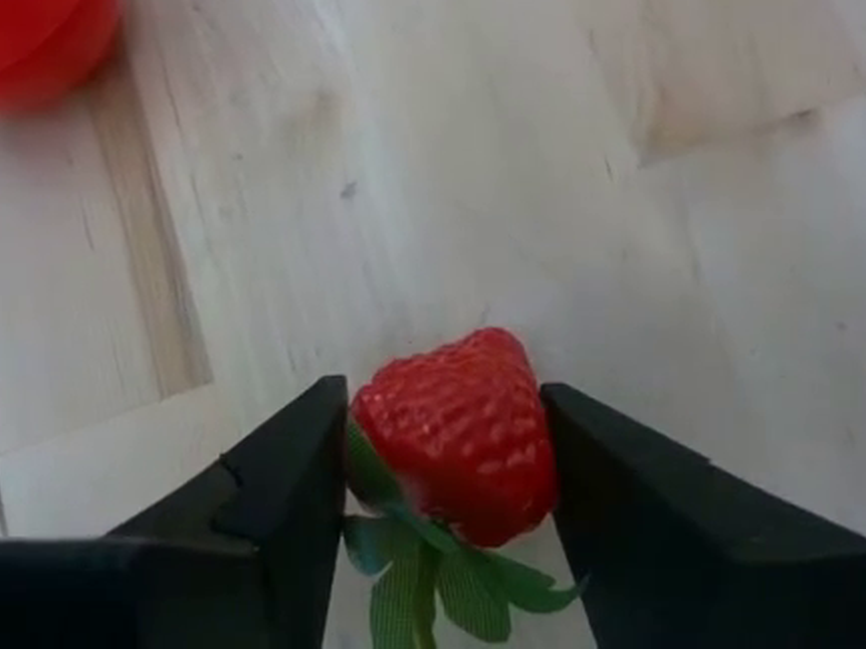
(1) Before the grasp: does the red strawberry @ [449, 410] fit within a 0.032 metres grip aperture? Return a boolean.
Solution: True
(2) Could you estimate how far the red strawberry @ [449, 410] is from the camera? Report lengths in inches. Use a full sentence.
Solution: Along the camera's viewing axis, the red strawberry @ [449, 410] is 3.3 inches out.
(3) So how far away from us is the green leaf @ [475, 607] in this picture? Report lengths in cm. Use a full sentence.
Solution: The distance from the camera to the green leaf @ [475, 607] is 9.0 centimetres.
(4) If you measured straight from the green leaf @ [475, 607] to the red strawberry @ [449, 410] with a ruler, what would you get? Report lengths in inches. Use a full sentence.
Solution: The straight-line distance between the green leaf @ [475, 607] and the red strawberry @ [449, 410] is 1.1 inches.
